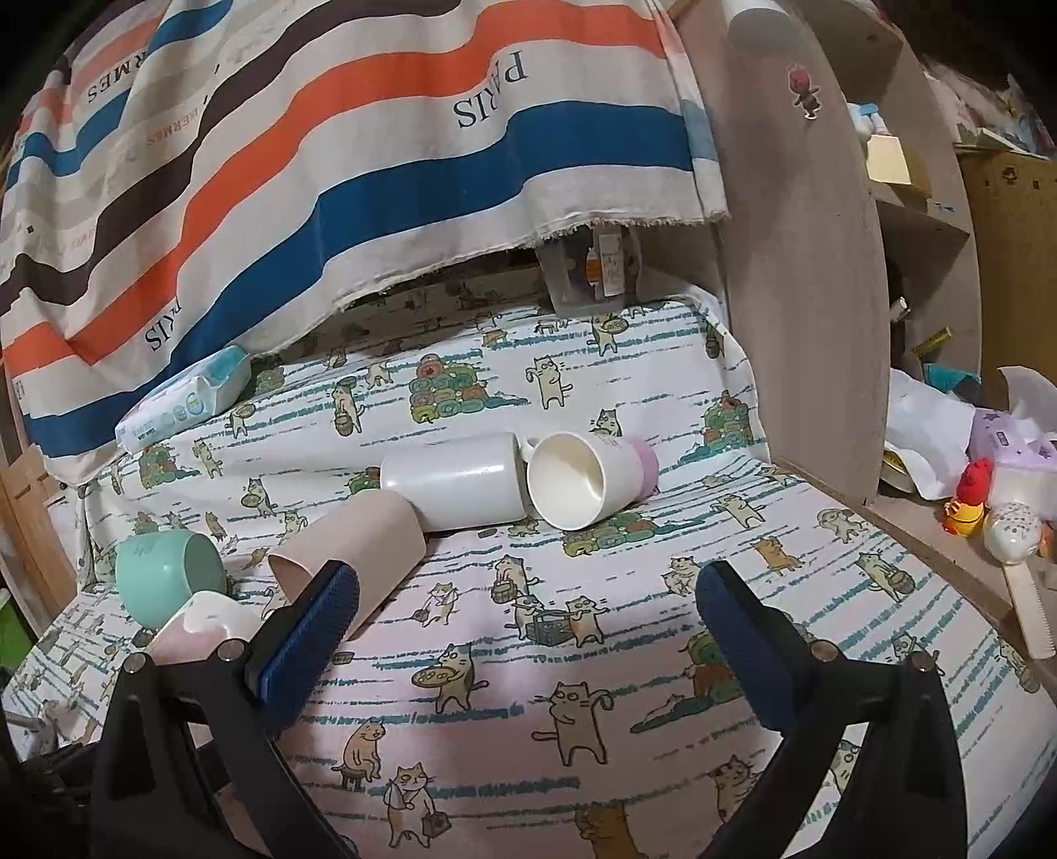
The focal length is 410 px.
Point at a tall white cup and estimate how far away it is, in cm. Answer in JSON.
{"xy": [456, 480], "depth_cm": 31.2}
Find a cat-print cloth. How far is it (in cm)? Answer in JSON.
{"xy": [529, 694], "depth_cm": 17.8}
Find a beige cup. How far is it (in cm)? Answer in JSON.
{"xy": [357, 549], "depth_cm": 24.6}
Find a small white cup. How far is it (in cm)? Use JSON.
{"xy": [582, 480], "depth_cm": 36.2}
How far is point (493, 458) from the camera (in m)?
0.314
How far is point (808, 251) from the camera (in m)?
0.241
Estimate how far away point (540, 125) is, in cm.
25.2
